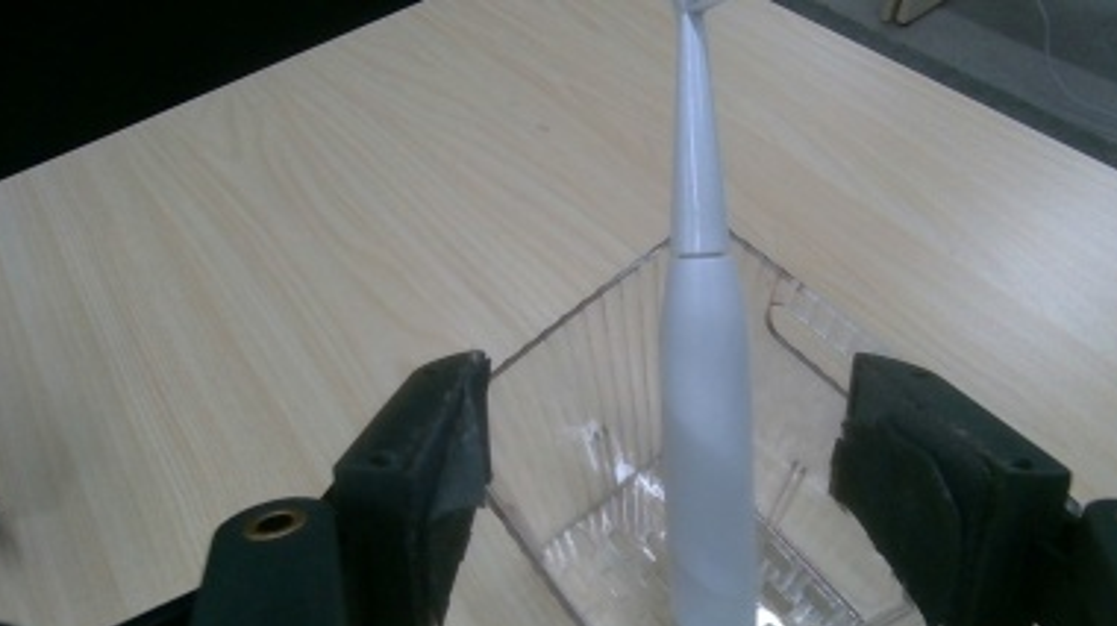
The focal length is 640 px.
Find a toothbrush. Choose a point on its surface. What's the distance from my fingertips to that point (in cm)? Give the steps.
Where the fingertips would meet: at (657, 389), depth ≈ 11.2 cm
Toothbrush: at (706, 374), depth ≈ 16.0 cm
Forward = object depth − fingertip depth = 16.0 − 11.2 = 4.8 cm
Right of the fingertips ≈ 1.6 cm
Down from the fingertips ≈ -0.1 cm
Total distance = √(forward² + right² + down²) = √(4.8² + 1.6² + (-0.1)²) = 5.1 cm
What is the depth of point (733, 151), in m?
0.363
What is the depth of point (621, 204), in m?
0.345
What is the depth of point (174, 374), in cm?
29.7
